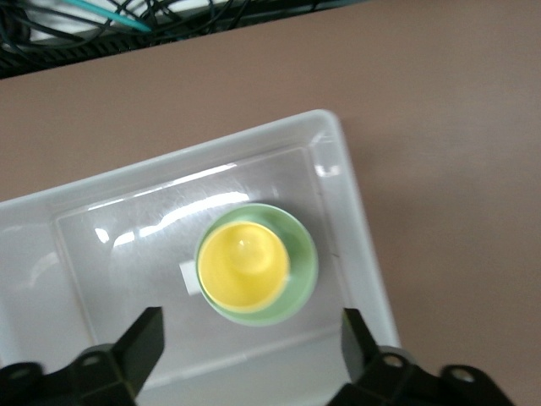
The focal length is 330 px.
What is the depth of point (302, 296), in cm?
31.9
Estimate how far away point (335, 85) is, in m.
0.360
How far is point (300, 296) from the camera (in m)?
0.320
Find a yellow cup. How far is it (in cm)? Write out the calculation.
Position in the image: (243, 260)
Edges: (198, 266), (289, 266)
Apparent span = 289 - 198 = 91 px
Real span ≈ 7.8 cm
Distance from the camera = focal length × real span / apparent span = 330 × 7.8 / 91 = 28.3 cm
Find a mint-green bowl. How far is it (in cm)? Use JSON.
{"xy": [296, 237], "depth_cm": 32.1}
